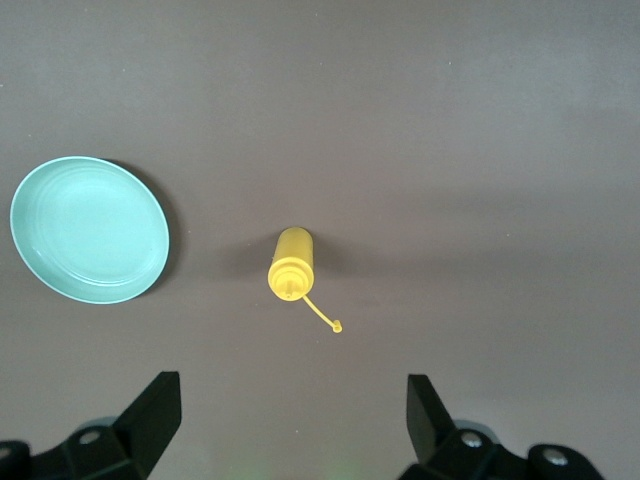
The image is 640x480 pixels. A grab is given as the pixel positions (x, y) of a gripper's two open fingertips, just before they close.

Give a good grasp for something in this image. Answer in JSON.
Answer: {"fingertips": [[260, 269], [323, 277]]}

